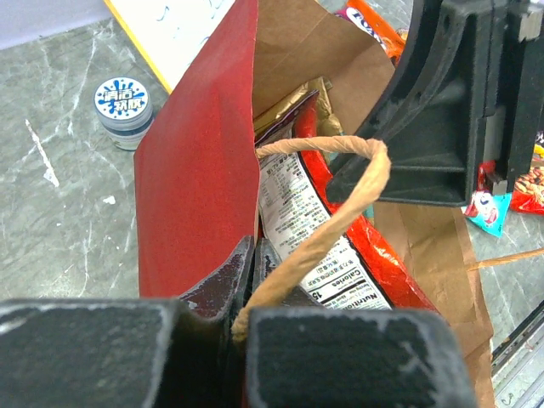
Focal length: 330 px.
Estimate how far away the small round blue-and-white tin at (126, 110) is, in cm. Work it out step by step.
True size ≈ 6.4 cm
Opposite edges: (102, 126), (149, 97)
Size in pixels = √((149 - 102)² + (126 - 97)²) = 55 px
Depth = focal length · true size / size in pixels = 330 · 6.4 / 55 = 38.4 cm
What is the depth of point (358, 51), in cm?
24.8
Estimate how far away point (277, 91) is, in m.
0.28
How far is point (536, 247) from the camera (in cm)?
51.0
